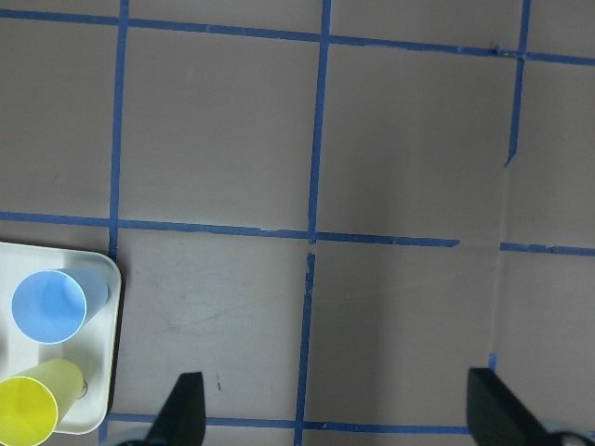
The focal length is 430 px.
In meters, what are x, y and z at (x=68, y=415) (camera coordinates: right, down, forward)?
(-0.281, 0.232, 0.521)

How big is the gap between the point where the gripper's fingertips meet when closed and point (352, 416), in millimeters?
430

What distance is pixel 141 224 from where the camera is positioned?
522 mm

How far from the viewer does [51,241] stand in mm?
517

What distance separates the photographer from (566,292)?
0.55 metres

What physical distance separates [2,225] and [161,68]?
0.27 meters

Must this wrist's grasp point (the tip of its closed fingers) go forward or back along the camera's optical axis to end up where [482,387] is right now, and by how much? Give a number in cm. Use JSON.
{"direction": "back", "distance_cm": 2.7}

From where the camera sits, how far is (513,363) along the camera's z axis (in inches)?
21.72

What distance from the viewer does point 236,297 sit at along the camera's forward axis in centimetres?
53.1

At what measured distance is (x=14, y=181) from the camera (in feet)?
1.68

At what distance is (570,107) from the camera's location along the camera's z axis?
1.772 feet

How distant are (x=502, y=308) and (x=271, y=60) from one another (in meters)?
0.42

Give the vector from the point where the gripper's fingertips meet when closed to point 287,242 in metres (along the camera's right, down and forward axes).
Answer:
(-0.028, -0.035, 0.371)

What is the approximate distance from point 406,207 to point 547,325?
238mm

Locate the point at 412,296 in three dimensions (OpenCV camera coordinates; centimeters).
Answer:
(14.1, 9.1, 54.1)

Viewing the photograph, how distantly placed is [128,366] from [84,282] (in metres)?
0.14

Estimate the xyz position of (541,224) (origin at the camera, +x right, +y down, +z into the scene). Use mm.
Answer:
(306, 0, 545)

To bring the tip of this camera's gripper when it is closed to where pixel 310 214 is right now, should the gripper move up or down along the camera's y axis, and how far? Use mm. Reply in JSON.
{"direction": "up", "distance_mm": 70}

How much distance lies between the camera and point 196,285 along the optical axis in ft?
1.73

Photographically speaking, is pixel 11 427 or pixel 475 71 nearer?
pixel 11 427

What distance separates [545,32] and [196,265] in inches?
20.46

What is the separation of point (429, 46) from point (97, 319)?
1.713ft

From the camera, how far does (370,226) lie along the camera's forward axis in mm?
535
